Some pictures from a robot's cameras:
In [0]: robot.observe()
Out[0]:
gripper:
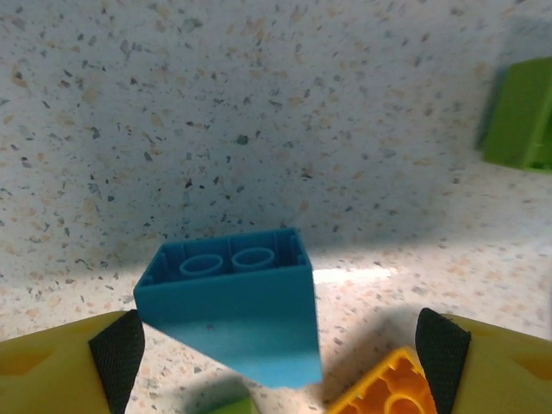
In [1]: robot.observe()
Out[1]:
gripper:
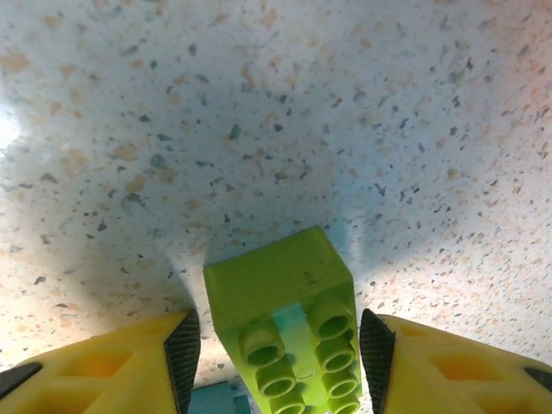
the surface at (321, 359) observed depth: 80 millimetres.
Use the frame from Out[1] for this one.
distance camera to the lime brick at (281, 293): 72 millimetres.
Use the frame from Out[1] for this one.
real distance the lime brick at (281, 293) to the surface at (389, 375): 29 millimetres.
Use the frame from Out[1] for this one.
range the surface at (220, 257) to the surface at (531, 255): 126 millimetres.
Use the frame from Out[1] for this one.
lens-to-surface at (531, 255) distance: 133 millimetres.
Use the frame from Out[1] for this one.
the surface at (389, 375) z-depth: 71 millimetres.
